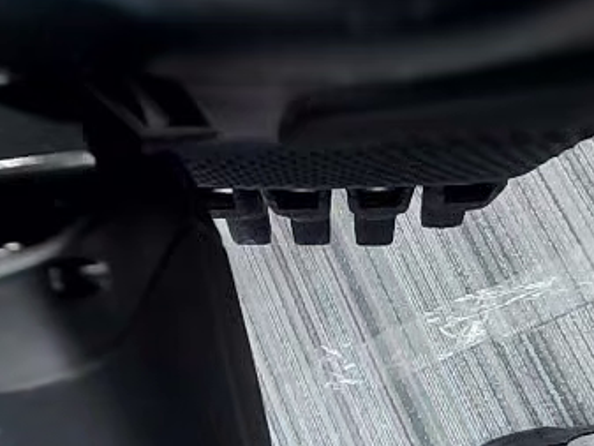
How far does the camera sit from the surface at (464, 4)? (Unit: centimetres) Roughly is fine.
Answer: The depth is 5cm.
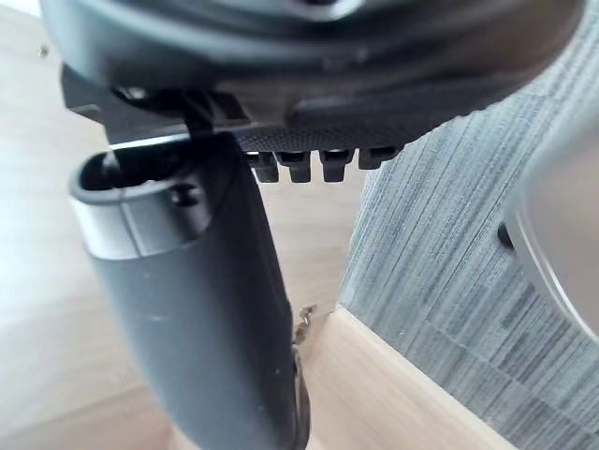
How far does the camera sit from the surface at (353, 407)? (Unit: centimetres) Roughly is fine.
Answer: The depth is 70cm.
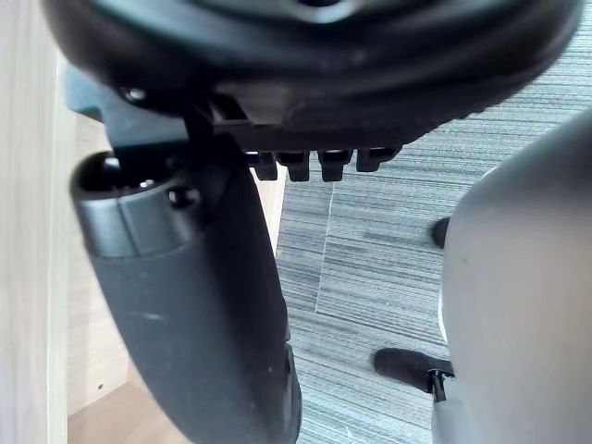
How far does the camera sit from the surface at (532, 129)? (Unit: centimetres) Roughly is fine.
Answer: The depth is 49cm.
